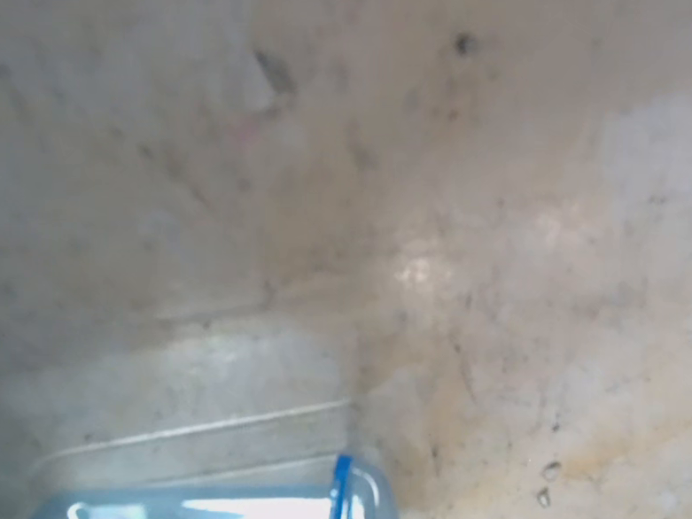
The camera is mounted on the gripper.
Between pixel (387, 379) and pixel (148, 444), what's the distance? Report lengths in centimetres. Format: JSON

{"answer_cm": 3.6}

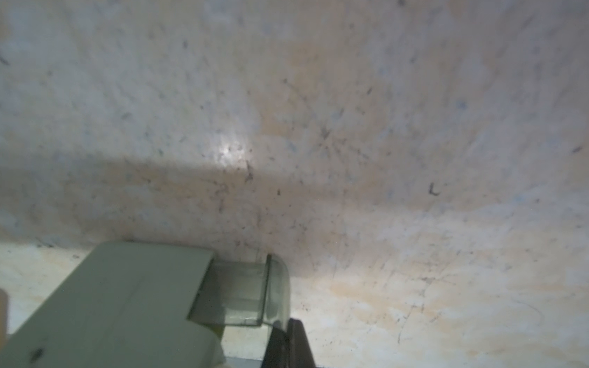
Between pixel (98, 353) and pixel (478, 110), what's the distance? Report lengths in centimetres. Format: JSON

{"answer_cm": 12.0}

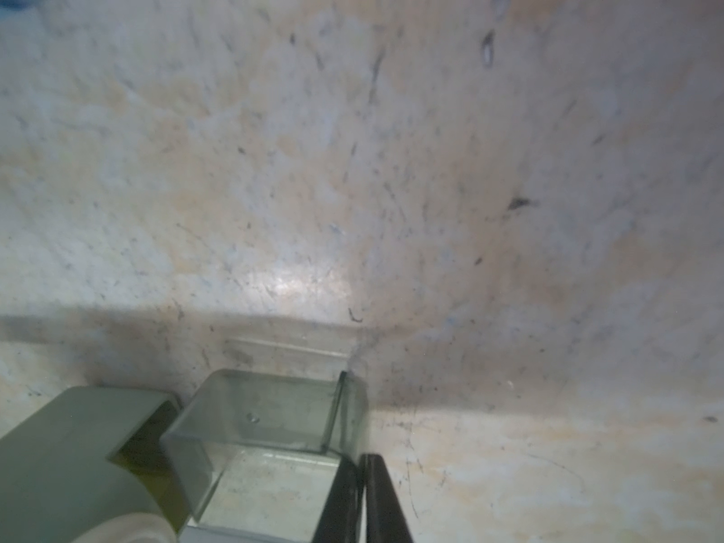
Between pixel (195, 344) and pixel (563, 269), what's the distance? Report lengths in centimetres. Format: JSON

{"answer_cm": 11.5}

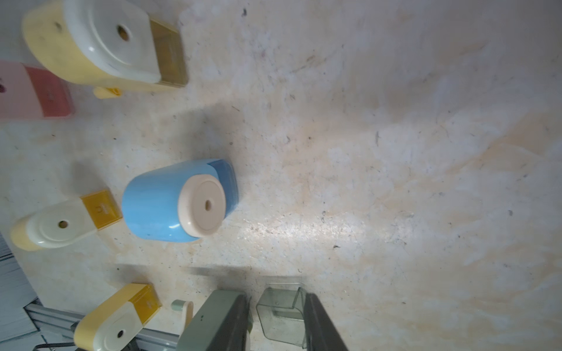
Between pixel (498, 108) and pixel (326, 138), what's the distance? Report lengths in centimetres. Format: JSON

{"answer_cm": 11.4}

